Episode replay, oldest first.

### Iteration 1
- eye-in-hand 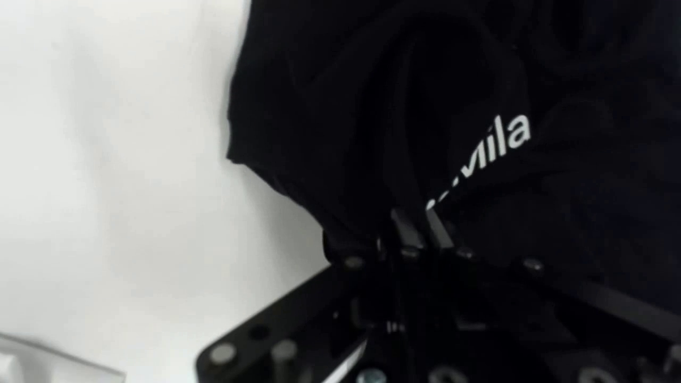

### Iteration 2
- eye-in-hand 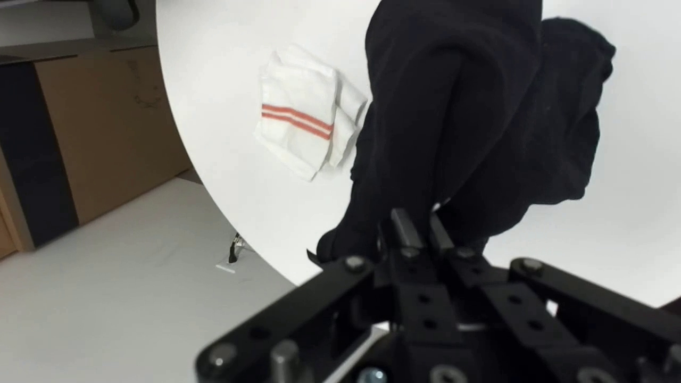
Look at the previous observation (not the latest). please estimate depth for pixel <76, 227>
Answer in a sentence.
The camera is separated from pixel <76, 227> by 246 mm.
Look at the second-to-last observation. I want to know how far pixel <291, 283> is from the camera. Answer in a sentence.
As far as I can tell, pixel <291, 283> is 273 mm from the camera.
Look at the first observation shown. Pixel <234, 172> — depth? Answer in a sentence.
Pixel <234, 172> appears at a camera distance of 242 mm.
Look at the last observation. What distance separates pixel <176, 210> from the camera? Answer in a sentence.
The depth of pixel <176, 210> is 1478 mm.
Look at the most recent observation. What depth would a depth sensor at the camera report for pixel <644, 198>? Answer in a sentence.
From where the picture was taken, pixel <644, 198> is about 501 mm away.
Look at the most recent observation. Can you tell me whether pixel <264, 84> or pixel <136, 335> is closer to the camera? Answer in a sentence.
For pixel <264, 84> versus pixel <136, 335>, closer to the camera is pixel <264, 84>.
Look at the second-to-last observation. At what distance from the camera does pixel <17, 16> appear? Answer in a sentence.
Pixel <17, 16> is at a depth of 204 mm.
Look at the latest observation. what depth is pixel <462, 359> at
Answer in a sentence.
The camera is separated from pixel <462, 359> by 77 mm.
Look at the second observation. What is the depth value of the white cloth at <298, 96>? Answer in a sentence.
As far as I can tell, the white cloth at <298, 96> is 609 mm from the camera.
